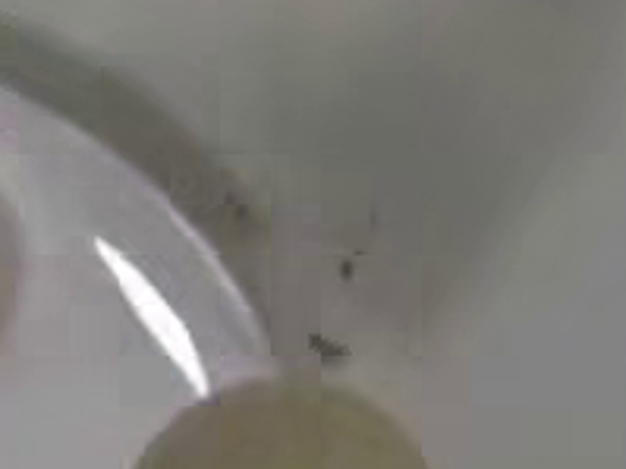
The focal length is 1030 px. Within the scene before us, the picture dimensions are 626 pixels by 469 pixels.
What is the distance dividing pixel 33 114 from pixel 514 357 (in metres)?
0.204

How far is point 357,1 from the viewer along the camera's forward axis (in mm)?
391

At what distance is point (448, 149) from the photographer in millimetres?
401

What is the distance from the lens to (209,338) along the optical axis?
13.58 inches

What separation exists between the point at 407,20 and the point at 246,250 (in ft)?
0.349

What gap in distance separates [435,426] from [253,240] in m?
0.101

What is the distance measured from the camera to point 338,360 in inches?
15.04

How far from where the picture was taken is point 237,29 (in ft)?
1.231

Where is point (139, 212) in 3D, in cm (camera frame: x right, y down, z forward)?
(-5.7, -0.7, 33.5)

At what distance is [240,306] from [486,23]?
0.491ft

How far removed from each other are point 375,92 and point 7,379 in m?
0.169

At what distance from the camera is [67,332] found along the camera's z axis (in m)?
0.341

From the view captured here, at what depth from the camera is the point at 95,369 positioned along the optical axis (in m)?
0.343

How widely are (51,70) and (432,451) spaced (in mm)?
197

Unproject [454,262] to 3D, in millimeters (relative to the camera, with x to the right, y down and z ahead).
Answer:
(53, 11, 399)

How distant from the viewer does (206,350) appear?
1.135 feet

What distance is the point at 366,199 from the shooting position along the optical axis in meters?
0.388

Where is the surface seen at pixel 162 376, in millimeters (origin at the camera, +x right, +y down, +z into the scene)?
(-52, 48, 347)
